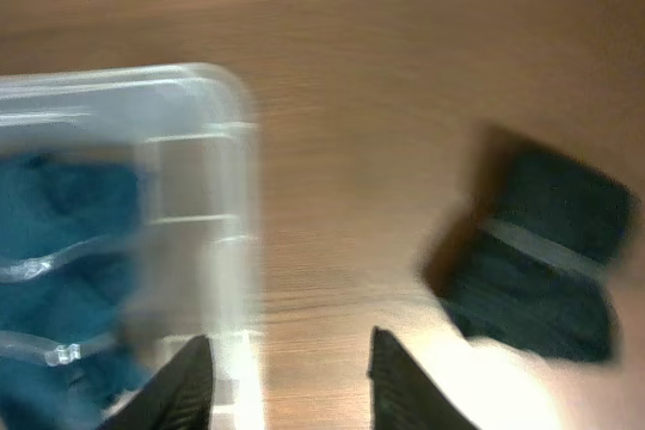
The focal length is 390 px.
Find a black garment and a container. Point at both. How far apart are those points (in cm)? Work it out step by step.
Black garment: pixel (529, 300), depth ~ 29.7 cm
Container: pixel (165, 115), depth ~ 32.3 cm
Gap in the image plane ~ 32.5 cm
Depth gap = 32.3 - 29.7 = 2.6 cm
Distance = sqrt(gap in the image plane**2 + depth gap**2) = sqrt(32.5**2 + 2.6**2) = 32.6 cm
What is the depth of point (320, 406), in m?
0.35
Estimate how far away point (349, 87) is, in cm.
32.5
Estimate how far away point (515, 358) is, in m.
0.34
